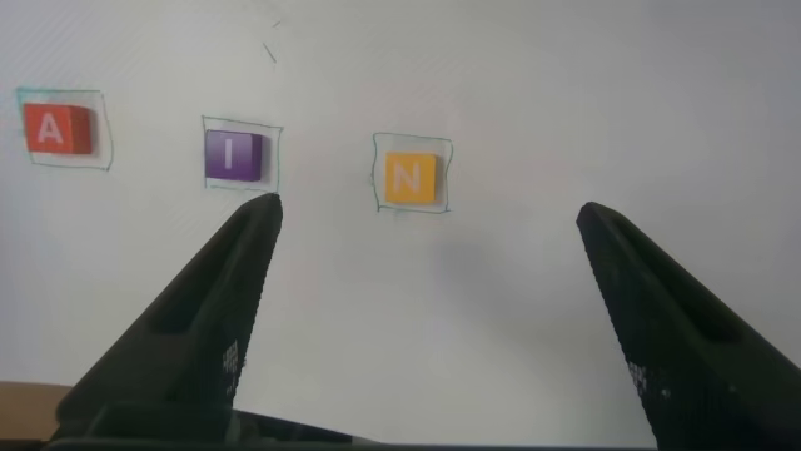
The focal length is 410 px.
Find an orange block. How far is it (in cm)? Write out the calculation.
Position in the image: (56, 123)
Opposite edges: (56, 104), (56, 153)
Size in the image = 153 - 104 = 49 px
Actual size ≈ 3.0 cm
Distance from the camera = focal length · actual size / size in the image = 410 · 3.0 / 49 = 25.1 cm
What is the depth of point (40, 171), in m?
0.268
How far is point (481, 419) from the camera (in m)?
0.285
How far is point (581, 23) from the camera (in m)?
0.241
